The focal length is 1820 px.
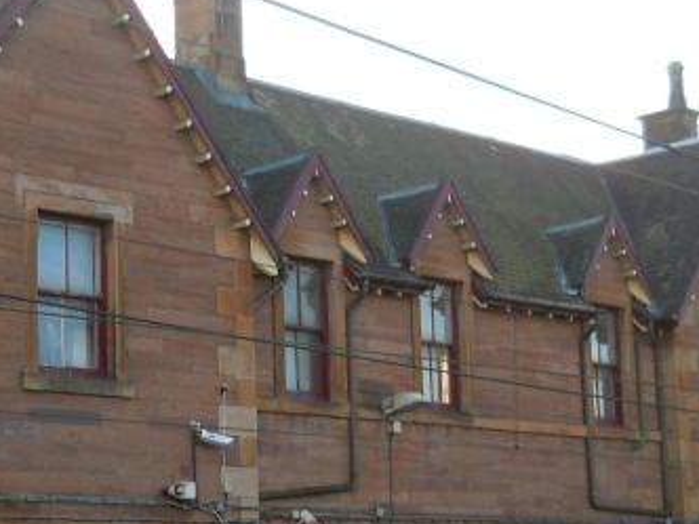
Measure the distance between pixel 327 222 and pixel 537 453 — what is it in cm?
543

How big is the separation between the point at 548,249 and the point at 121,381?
10.4 meters

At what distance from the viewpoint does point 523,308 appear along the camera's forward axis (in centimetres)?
2749

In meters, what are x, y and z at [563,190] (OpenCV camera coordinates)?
(3.78, -1.26, 32.76)

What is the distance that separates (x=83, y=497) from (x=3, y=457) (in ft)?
3.70

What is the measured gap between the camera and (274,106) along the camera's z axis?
2875 cm

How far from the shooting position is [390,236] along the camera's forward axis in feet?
86.6

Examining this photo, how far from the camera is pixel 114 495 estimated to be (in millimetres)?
20859

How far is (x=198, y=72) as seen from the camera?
27.9 m

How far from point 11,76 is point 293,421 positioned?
5977 millimetres

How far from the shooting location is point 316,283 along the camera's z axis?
80.6 feet

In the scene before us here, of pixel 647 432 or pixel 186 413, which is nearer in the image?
pixel 186 413

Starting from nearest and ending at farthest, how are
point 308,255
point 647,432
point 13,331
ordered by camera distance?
point 13,331 < point 308,255 < point 647,432

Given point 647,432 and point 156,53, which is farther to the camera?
point 647,432

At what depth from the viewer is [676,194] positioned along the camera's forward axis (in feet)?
108

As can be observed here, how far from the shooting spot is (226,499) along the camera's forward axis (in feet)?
72.6

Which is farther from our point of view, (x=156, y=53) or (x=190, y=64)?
(x=190, y=64)

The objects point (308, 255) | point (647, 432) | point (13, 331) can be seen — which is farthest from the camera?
point (647, 432)

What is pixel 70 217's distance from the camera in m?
21.2

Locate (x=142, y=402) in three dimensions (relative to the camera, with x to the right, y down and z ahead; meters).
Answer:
(-2.45, 1.66, 21.38)

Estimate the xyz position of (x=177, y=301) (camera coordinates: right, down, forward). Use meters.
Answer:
(-2.08, 0.48, 22.05)

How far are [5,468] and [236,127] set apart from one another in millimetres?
8453

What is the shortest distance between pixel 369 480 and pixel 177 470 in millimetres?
3737
